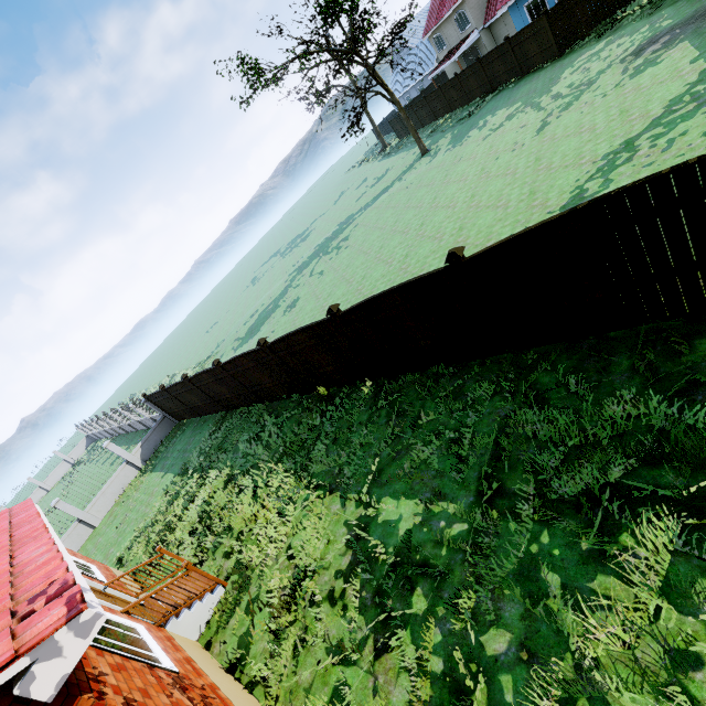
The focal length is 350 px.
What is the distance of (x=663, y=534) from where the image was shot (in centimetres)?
375

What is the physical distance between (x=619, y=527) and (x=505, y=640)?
1867 mm

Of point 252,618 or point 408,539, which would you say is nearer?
point 408,539

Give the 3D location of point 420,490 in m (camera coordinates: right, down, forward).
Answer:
(1.21, 2.46, 6.32)

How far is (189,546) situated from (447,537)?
8289 millimetres

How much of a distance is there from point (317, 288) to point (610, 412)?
57.7ft

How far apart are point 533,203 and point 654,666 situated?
35.8ft

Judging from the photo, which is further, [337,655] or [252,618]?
[252,618]

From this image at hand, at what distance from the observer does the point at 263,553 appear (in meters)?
7.96

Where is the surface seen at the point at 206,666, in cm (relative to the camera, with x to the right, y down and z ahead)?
(-250, 536, 603)

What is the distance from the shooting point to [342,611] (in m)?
5.67

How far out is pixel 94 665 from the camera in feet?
13.1

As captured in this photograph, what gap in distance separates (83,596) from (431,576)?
13.9 feet

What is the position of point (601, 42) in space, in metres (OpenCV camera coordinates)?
(12.12, -15.13, 17.20)

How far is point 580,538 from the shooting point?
14.1 feet

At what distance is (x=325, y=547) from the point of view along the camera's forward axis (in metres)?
6.84

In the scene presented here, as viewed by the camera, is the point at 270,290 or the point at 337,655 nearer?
the point at 337,655

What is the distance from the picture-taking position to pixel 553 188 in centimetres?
1061

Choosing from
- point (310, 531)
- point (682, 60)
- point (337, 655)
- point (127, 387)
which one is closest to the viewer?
point (337, 655)

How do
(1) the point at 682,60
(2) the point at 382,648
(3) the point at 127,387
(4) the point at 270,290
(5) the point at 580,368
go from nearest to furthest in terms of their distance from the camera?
(2) the point at 382,648 < (5) the point at 580,368 < (1) the point at 682,60 < (4) the point at 270,290 < (3) the point at 127,387

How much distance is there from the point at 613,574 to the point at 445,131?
106ft

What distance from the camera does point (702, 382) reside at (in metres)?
4.59

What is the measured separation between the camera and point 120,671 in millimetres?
4191
